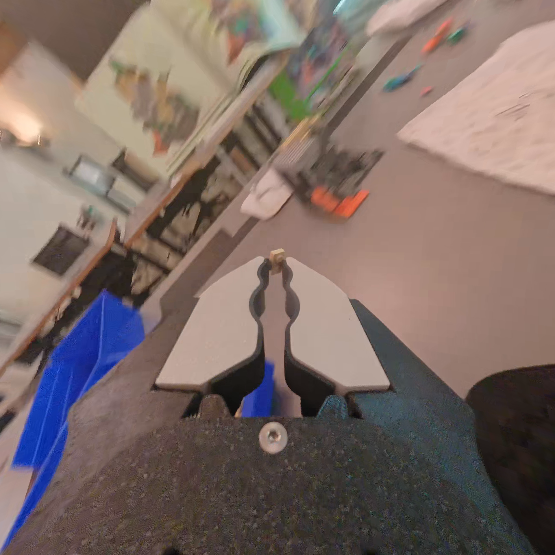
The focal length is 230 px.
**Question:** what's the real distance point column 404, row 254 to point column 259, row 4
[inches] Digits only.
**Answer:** 18.3

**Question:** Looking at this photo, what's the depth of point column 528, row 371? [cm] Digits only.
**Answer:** 15.0

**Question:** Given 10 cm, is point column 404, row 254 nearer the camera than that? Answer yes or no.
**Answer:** No

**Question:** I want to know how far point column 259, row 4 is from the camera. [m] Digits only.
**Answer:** 0.377

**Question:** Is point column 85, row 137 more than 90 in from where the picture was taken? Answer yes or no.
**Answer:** Yes

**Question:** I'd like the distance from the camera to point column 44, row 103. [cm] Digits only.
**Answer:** 337.4

